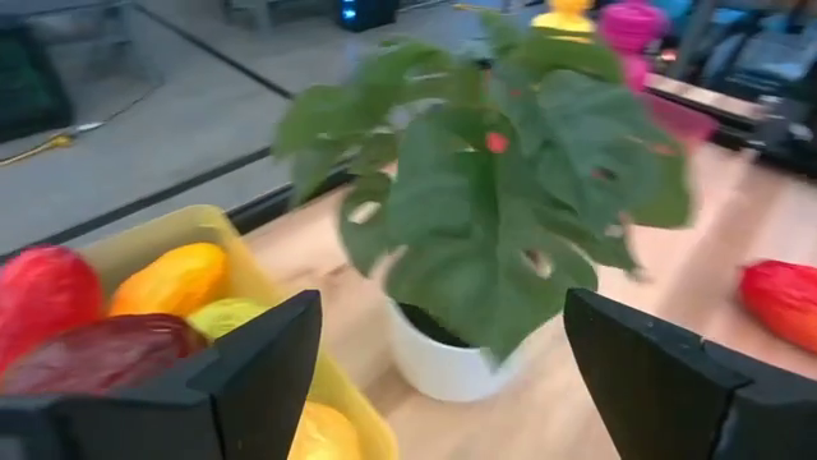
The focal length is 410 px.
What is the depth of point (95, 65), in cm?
286.6
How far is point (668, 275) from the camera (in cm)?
38.2
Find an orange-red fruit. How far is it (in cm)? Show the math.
Position in the image: (779, 283)
Endpoints: (778, 261), (778, 335)
Size in the image = 335 - 261 = 74 px
True size: about 6.0 cm
Depth = focal length * true size / size in the image = 410 * 6.0 / 74 = 33.2 cm
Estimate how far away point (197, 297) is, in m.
0.297
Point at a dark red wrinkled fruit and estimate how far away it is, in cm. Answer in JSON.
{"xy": [104, 357], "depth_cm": 17.4}
